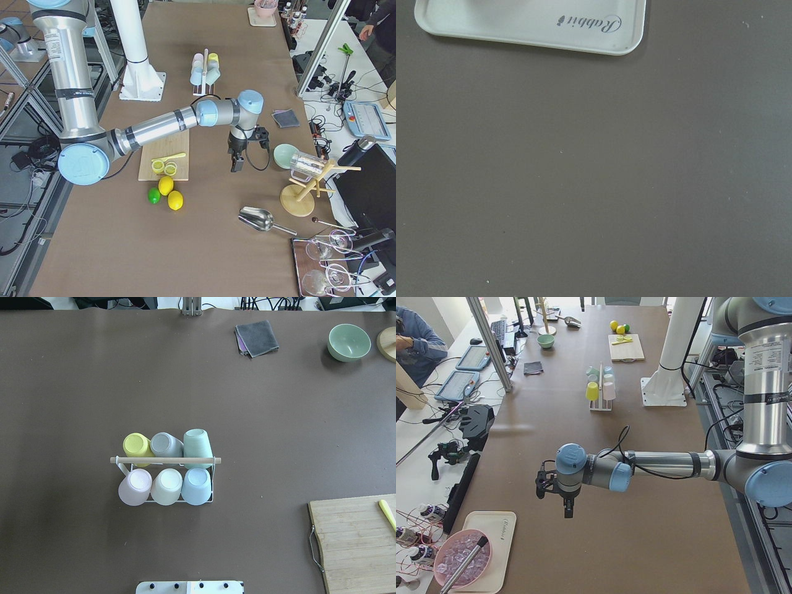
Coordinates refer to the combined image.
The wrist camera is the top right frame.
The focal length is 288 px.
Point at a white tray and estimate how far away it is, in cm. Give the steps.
Location: (532, 25)
Opposite edges: (421, 27), (643, 27)
Size in pixels = 643 - 421 = 222 px
Actual size: about 29.9 cm
Depth = focal length * actual size / size in pixels = 288 * 29.9 / 222 = 38.8 cm
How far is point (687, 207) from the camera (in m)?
0.366
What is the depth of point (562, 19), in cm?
39.4
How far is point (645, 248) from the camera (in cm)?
35.8
